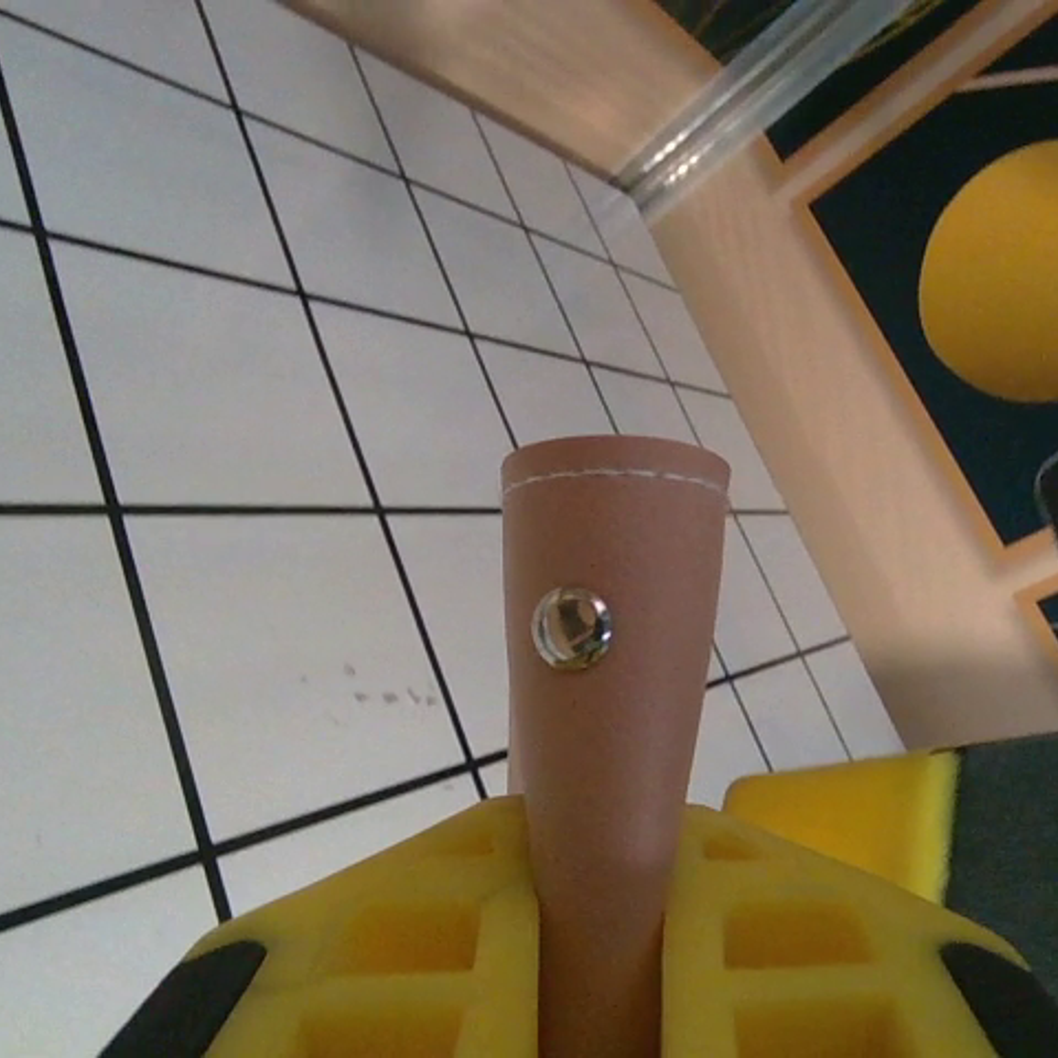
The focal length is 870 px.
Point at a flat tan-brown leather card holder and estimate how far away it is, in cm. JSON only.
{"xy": [613, 560], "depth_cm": 6.8}
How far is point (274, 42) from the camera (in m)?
0.43
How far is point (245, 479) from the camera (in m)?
0.29
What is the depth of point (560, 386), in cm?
47.8
